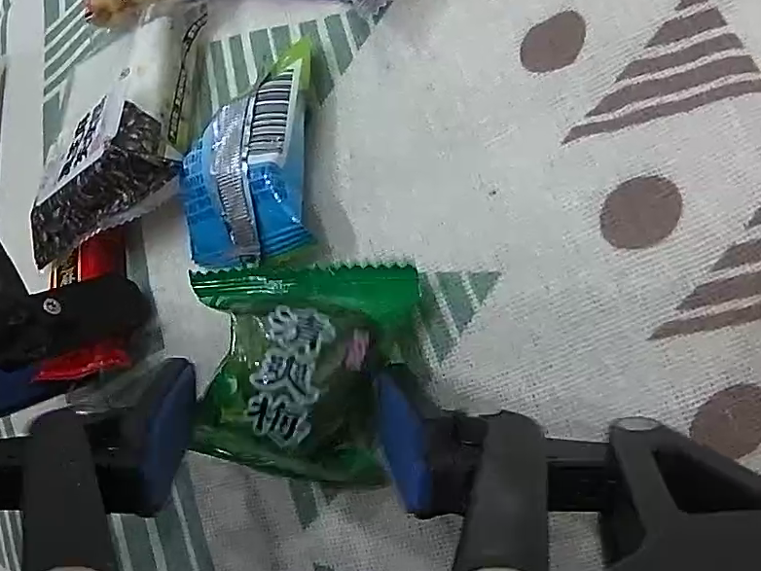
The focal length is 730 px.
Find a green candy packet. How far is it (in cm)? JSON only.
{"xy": [291, 397], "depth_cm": 13.1}
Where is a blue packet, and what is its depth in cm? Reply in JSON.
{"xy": [242, 178], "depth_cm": 17.5}
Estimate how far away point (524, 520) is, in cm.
6.7
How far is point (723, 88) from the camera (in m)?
0.13
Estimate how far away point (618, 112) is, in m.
0.14
